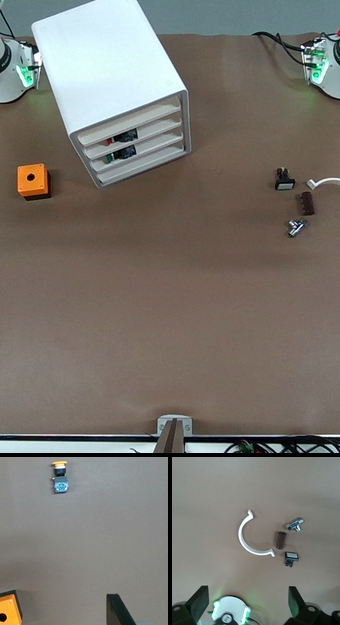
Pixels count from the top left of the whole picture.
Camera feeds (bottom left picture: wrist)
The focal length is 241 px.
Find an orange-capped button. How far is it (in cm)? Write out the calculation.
Pixel: (61, 479)
Endpoints: (59, 461), (61, 492)
Size in pixels = sqrt((61 - 59)^2 + (492 - 461)^2) = 31 px
Real size ≈ 7.7 cm
Depth = focal length * real size / size in pixels = 241 * 7.7 / 31 = 59.9 cm
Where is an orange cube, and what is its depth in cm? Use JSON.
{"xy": [3, 613], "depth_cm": 57.6}
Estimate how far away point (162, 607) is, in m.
0.650
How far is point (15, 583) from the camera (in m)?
0.636
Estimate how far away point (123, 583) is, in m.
0.643
